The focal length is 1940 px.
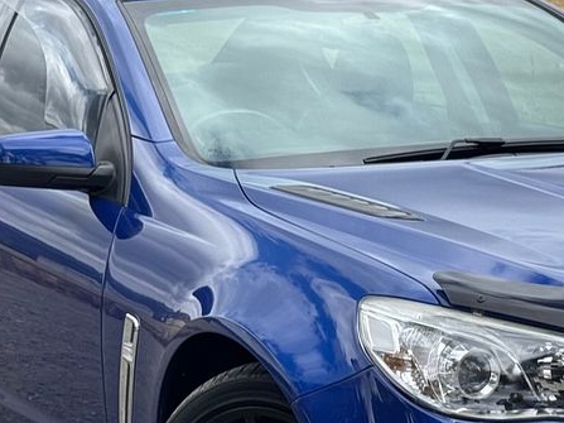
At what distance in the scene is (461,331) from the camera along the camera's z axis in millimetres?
3700

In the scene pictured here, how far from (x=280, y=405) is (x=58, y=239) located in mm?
1100

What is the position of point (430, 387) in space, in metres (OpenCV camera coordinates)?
(0.28, 0.33, 3.67)

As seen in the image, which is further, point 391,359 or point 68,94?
point 68,94

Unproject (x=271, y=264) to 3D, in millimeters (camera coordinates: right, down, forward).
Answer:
(-21, 112, 4098)

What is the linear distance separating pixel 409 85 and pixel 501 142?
0.34m

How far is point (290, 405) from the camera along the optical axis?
3880 mm

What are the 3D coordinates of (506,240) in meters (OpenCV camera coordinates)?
(0.46, 0.06, 3.95)

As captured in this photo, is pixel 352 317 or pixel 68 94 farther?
pixel 68 94

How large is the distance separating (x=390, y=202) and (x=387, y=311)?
0.51m

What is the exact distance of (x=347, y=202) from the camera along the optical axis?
14.0 feet

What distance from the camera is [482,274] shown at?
3.77 meters

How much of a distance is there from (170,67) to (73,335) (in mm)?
730

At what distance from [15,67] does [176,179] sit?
1.16 m

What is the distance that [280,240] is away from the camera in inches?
163

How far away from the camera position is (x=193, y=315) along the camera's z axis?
4207 mm

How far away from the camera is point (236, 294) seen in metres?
4.12

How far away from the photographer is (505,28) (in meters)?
5.57

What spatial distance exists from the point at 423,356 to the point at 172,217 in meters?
0.96

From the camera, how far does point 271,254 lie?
13.5ft
